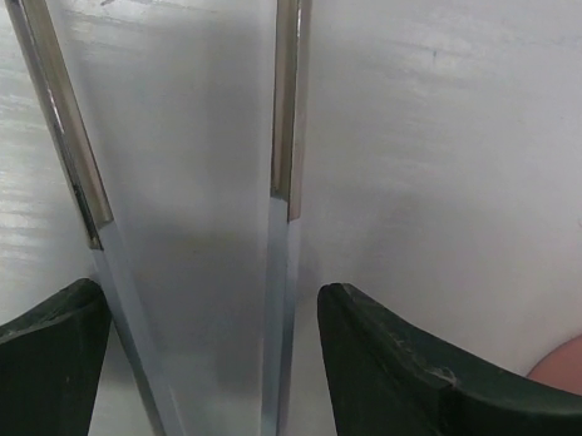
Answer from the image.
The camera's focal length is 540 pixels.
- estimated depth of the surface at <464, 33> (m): 0.150
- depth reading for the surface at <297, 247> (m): 0.154
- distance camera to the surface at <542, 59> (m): 0.157
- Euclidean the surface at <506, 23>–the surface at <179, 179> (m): 0.096
